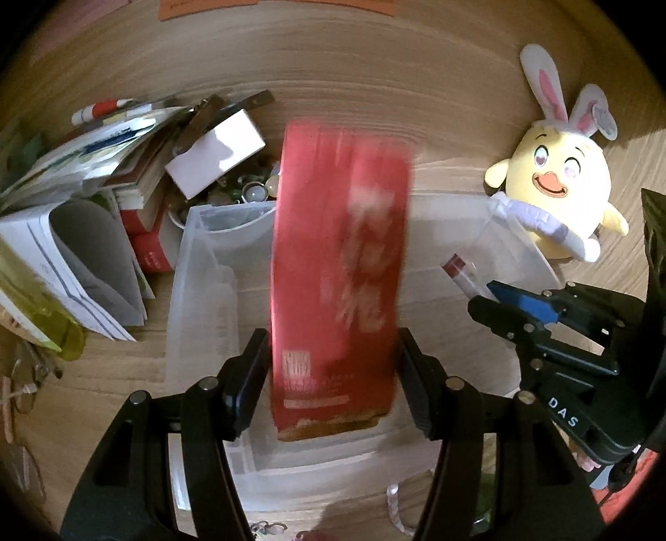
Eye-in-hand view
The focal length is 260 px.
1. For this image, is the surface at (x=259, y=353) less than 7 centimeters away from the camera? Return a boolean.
False
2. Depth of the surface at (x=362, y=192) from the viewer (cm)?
Around 8.5 centimeters.
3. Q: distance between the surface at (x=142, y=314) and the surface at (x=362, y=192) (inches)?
Roughly 7.7 inches in a straight line.
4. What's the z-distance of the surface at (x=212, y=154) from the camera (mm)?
Its depth is about 153 millimeters.
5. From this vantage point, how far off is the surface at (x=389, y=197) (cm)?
I'd estimate 8.8 centimeters.
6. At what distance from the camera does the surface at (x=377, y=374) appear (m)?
I'd estimate 0.097 meters.
